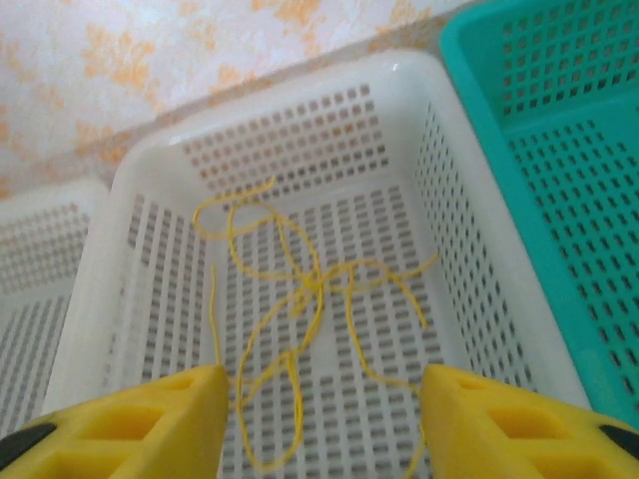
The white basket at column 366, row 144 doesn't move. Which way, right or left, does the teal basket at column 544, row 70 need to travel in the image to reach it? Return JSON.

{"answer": "left"}

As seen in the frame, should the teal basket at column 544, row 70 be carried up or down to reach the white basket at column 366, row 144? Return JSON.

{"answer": "down"}

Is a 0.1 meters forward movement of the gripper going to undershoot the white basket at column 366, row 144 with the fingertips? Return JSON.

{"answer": true}

